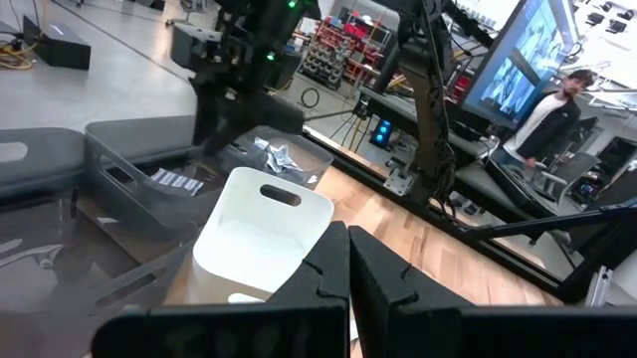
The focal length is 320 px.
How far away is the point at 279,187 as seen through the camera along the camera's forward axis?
0.450 meters

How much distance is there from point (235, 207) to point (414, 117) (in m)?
0.949

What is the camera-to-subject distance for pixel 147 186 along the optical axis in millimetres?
342

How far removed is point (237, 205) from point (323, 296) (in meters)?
0.390

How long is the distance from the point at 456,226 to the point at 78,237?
29.40 inches

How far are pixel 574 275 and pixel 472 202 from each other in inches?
14.82

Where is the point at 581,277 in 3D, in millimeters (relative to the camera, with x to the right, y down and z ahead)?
(581, 213, 711)

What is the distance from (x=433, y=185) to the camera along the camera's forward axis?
0.778 m

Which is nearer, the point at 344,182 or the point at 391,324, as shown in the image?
the point at 391,324

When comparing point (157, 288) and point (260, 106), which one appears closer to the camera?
point (157, 288)

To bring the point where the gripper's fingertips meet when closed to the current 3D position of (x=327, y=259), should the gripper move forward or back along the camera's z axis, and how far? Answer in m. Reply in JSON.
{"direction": "back", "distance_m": 0.031}

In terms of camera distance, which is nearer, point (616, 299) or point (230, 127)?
point (230, 127)

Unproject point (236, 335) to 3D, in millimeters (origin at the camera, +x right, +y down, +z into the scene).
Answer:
(-10, 17, 36)

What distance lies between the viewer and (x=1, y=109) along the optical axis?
6.332 ft

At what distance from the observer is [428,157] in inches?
28.57

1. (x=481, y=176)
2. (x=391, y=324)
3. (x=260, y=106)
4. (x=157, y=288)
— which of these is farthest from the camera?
(x=481, y=176)

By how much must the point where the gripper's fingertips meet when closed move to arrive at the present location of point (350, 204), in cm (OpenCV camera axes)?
(5.3, 2.8, 59.1)

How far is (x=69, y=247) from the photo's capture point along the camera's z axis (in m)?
0.325

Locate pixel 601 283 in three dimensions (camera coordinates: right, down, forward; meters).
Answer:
(0.596, 0.216, 0.677)

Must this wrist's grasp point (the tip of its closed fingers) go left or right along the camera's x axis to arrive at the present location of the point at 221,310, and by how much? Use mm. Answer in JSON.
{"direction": "left", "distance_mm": 21}

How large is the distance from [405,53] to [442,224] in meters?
0.433

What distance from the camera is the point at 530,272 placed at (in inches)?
29.50

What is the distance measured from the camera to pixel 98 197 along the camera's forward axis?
0.368m

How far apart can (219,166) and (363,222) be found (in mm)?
299

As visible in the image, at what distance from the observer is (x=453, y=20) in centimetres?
51.2

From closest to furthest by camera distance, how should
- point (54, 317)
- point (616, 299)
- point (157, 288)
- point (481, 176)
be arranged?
point (54, 317)
point (157, 288)
point (616, 299)
point (481, 176)

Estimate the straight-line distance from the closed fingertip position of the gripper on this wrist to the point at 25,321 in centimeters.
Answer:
22.1
